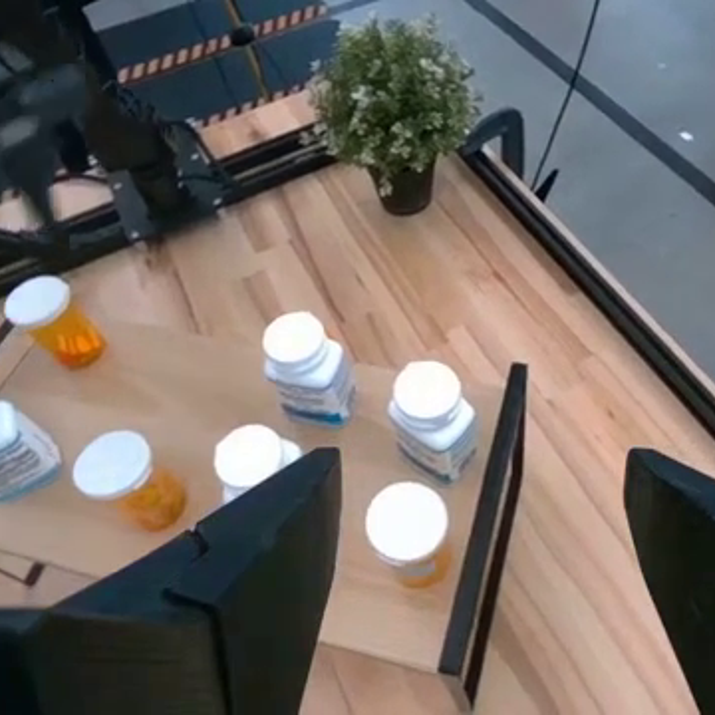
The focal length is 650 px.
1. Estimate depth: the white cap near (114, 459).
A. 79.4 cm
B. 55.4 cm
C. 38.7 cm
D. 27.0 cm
C
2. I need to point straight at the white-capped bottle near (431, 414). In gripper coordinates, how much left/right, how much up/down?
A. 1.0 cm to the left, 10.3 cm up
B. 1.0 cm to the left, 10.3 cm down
B
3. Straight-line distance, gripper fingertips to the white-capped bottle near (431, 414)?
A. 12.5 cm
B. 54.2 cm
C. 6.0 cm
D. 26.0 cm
D
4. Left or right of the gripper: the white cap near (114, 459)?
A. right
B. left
B
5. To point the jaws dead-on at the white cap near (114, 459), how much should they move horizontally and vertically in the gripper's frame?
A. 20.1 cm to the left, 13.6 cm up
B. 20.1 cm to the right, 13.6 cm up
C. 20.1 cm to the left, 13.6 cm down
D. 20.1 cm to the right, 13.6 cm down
C
